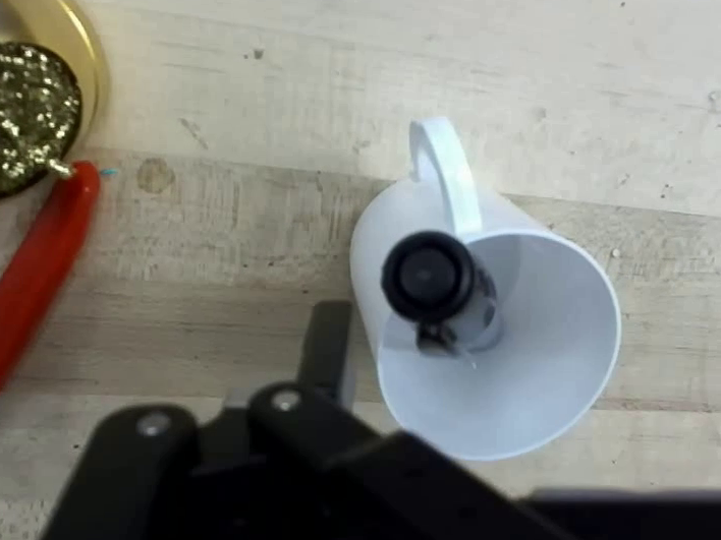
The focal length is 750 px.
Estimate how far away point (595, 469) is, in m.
0.343
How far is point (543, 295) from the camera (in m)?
0.259
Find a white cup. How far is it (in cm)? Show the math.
Pixel: (487, 410)
Opposite edges: (362, 214), (577, 418)
Span in pixels = √((577 - 362)² + (418 - 214)²) = 296 px
Real span ≈ 10.0 cm
Depth = focal length · real span / span in pixels = 750 · 10.0 / 296 = 25.3 cm
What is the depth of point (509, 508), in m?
0.085
